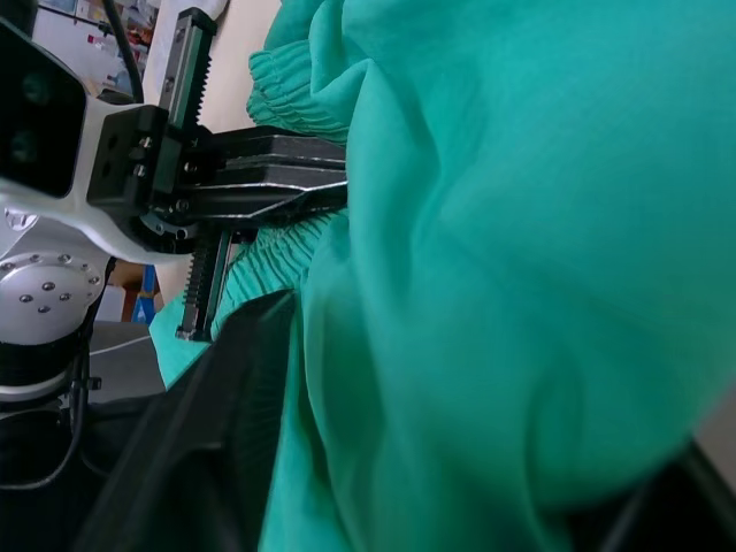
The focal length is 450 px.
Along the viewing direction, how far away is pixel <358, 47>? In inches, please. 4.0 inches or so.
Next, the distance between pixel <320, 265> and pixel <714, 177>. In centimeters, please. Approximately 7.8 centimeters.
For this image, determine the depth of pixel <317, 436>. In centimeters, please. Somewhere near 9.5 centimeters.
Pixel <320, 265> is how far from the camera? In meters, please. About 0.108 meters from the camera.
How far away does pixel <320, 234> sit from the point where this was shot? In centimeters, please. The depth is 12.4 centimeters.
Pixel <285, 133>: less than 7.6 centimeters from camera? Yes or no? No.
